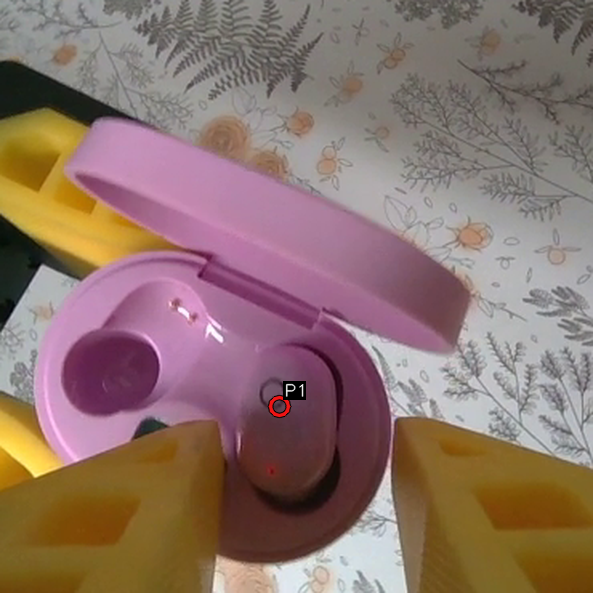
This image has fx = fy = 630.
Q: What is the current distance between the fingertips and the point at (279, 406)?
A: It's 0.9 cm.
